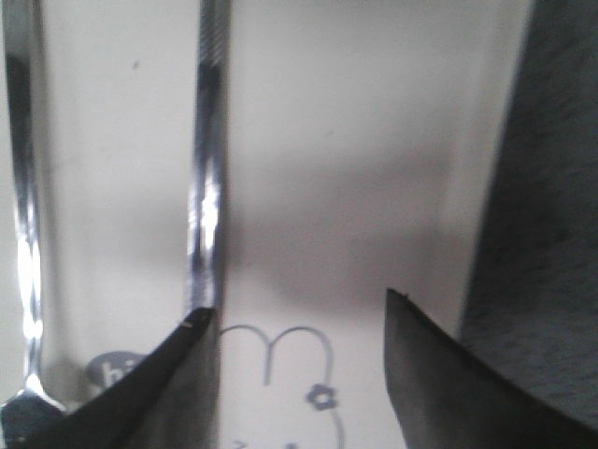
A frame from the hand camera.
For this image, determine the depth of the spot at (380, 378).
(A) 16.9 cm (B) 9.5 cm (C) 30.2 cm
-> (A) 16.9 cm
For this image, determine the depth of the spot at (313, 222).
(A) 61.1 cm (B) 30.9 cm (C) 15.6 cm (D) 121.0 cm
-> (C) 15.6 cm
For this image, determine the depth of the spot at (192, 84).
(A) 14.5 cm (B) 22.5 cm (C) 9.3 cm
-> (A) 14.5 cm
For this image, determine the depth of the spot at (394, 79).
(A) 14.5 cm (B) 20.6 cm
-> (A) 14.5 cm
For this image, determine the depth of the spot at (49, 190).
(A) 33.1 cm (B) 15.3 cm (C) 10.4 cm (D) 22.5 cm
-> (B) 15.3 cm
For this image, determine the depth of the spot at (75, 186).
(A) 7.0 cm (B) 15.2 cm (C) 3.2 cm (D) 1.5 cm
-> (B) 15.2 cm
